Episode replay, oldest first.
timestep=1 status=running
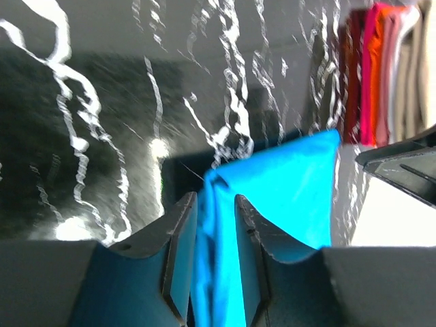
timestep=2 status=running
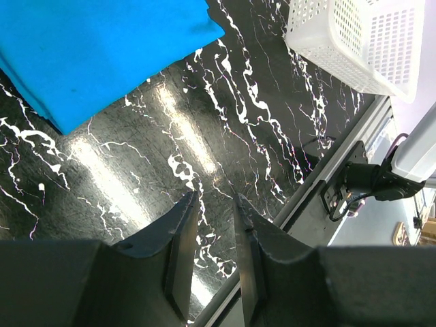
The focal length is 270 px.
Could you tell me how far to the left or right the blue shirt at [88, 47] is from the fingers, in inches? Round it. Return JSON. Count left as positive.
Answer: {"left_in": 4}
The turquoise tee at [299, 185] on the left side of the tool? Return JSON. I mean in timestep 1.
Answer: {"value": false}
